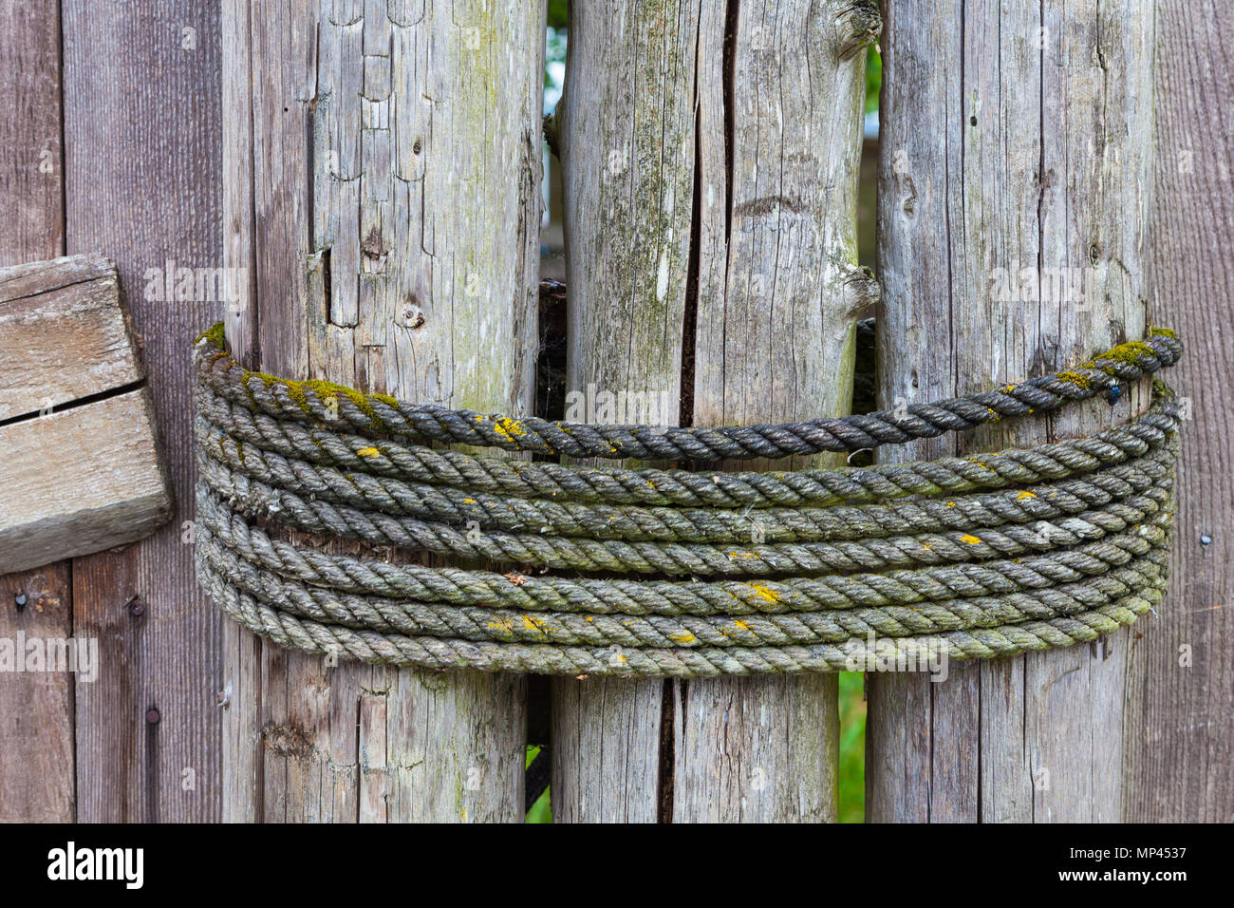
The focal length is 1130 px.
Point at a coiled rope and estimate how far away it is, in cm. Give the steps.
Pixel: (675, 533)
Edges: (201, 525), (1164, 533)
Apparent size = √((1164 − 201)² + (533 − 525)²) = 963 px
Physical size ≈ 55.0 cm
Distance from the camera = focal length × physical size / apparent size = 1130 × 55.0 / 963 = 64.5 cm
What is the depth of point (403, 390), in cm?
64.8
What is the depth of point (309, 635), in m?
0.630
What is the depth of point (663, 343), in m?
0.677
